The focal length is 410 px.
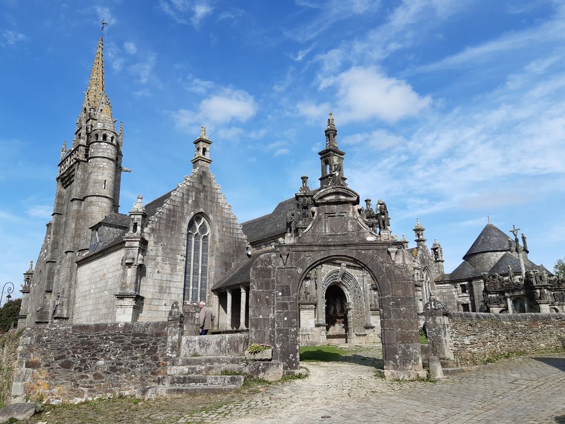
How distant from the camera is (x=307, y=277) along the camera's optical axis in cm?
2311

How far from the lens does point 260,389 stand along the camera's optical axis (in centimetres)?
951

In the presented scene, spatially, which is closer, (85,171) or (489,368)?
(489,368)

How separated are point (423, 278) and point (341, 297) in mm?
10092

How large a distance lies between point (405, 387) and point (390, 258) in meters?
3.43

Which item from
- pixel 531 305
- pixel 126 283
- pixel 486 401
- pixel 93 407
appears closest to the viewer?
pixel 486 401

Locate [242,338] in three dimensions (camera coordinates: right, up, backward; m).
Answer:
(-1.13, -3.58, -11.50)

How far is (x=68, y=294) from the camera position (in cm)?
2616

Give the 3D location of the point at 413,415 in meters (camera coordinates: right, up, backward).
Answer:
(2.26, -3.50, -7.03)

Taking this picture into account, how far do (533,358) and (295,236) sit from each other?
9.30 metres

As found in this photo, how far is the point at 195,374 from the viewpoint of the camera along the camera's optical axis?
33.1 feet

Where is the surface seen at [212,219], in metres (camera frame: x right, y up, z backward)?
(-3.73, -0.40, -21.66)

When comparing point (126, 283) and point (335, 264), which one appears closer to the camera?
point (126, 283)

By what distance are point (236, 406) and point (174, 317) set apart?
3353mm

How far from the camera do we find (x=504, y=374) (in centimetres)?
1094

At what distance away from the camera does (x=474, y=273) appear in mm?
37875

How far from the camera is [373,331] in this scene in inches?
987

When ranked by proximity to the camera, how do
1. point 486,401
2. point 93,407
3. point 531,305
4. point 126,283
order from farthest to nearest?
point 531,305
point 126,283
point 93,407
point 486,401

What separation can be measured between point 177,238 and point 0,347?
8.10 metres

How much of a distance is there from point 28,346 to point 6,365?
541 cm

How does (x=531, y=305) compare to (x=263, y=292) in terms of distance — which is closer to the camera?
(x=263, y=292)

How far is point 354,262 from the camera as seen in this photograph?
11.8 m

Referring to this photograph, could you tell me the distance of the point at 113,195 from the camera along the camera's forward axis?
2916 centimetres
